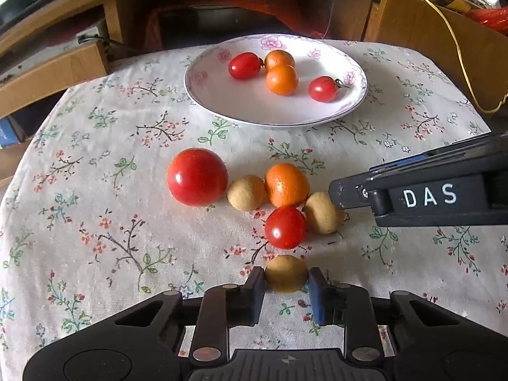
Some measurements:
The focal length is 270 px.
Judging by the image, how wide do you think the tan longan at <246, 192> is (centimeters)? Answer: 2.6
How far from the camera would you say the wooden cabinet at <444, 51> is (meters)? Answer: 0.366
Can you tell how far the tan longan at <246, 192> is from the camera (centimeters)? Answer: 17.7
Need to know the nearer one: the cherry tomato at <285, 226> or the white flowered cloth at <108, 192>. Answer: cherry tomato
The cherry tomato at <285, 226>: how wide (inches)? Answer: 1.1
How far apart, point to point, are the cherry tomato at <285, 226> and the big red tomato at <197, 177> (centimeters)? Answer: 6.5
